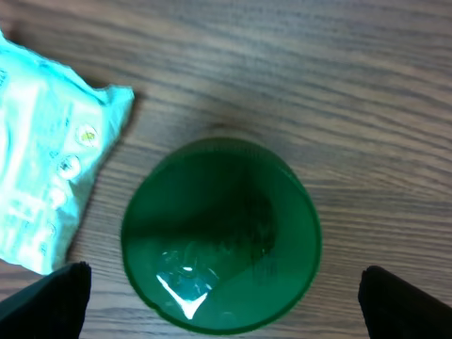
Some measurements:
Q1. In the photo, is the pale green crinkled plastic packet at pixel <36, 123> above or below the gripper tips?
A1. above

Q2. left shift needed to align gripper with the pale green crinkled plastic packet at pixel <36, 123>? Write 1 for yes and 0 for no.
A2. 1

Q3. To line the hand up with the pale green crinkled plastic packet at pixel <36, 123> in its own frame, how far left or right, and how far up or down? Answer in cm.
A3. left: 9.3, then up: 2.9

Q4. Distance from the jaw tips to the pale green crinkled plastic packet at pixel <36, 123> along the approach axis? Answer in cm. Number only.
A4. 7.1

